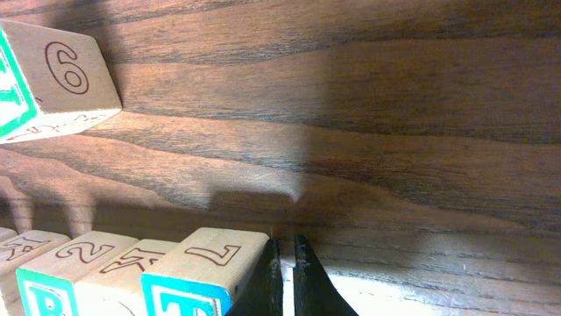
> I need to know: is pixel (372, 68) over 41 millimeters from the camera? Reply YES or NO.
YES.
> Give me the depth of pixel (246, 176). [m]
About 0.098 meters.
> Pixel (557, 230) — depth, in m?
About 0.072 meters.
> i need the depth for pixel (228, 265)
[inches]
About 3.2 inches.
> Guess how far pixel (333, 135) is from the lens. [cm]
About 8.5 centimeters.
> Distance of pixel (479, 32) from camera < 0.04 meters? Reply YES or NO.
NO.
